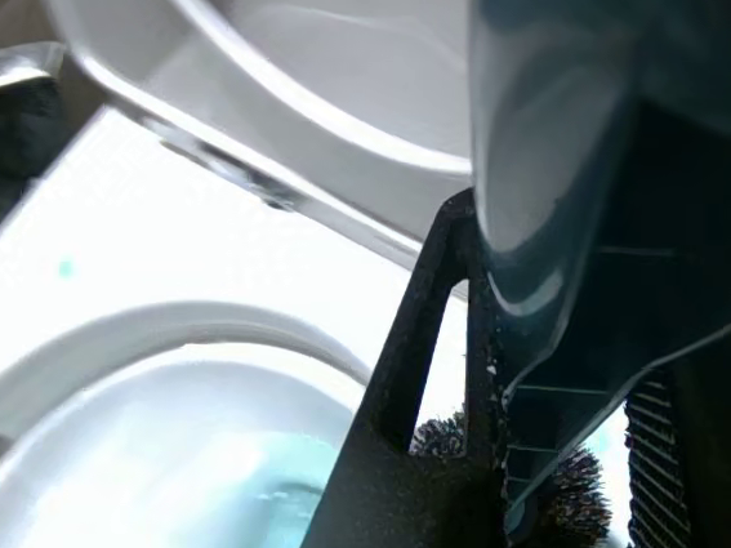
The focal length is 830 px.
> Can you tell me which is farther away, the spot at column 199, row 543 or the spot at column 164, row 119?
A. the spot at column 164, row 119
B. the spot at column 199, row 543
B. the spot at column 199, row 543
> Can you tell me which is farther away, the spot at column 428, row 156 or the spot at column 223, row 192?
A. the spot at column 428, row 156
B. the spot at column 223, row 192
B. the spot at column 223, row 192
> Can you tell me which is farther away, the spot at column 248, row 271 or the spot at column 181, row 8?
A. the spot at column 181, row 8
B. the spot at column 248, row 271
B. the spot at column 248, row 271
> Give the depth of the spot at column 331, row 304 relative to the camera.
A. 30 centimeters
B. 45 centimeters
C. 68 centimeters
B. 45 centimeters
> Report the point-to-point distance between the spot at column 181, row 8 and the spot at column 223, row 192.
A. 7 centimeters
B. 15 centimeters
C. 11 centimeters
B. 15 centimeters
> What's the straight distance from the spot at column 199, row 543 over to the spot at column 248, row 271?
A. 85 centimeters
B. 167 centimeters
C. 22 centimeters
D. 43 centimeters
C. 22 centimeters
